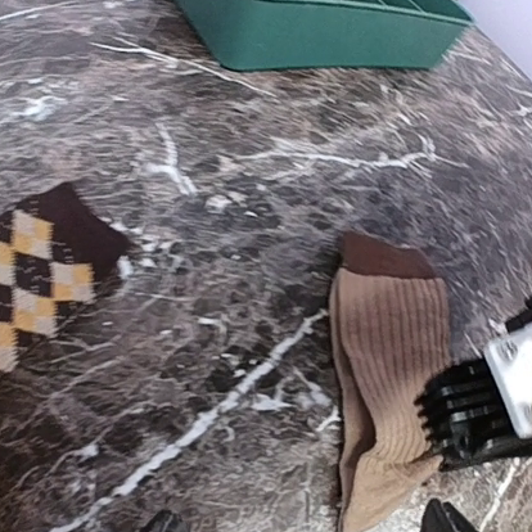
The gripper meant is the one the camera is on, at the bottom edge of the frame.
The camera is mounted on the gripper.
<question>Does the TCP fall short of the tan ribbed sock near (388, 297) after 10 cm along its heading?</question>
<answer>yes</answer>
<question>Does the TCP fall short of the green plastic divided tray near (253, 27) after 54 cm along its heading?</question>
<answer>no</answer>
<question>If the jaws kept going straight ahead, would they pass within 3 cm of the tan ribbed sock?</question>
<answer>no</answer>
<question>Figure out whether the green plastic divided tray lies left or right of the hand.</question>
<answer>left</answer>
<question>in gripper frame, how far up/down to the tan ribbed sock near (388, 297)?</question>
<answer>2.8 cm down</answer>
